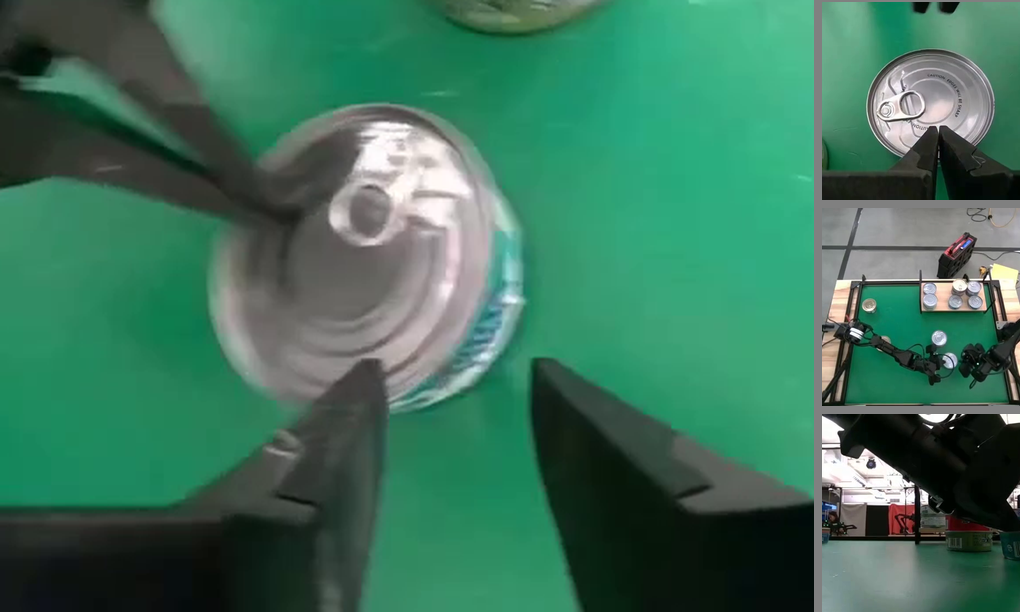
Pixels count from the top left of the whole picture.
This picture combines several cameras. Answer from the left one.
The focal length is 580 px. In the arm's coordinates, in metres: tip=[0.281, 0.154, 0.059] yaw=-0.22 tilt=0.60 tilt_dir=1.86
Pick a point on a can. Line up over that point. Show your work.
Can: pixel (365, 251)
Spot straight below the gripper: (523, 388)
Offset right in the picture ≈ -0.036 m
Offset up in the picture ≈ 0.037 m
Picture right, in the arm's axes = (cos(yaw), sin(yaw)) = (cos(-0.22), sin(-0.22)) = (0.976, -0.218)
Picture up, in the arm's axes = (-sin(yaw), cos(yaw)) = (0.218, 0.976)
Move = offset right * picture right + offset up * picture up = -0.036 * (0.976, -0.218) + 0.037 * (0.218, 0.976) = (-0.027, 0.044) m
Goal = tip + move = (0.281, 0.154) + (-0.027, 0.044) = (0.254, 0.198) m
Distance to move = sqrt((-0.027)^2 + 0.044^2) = 0.052 m
Lined up already (within 0.02 m)? 0.052 >= 0.02, so no
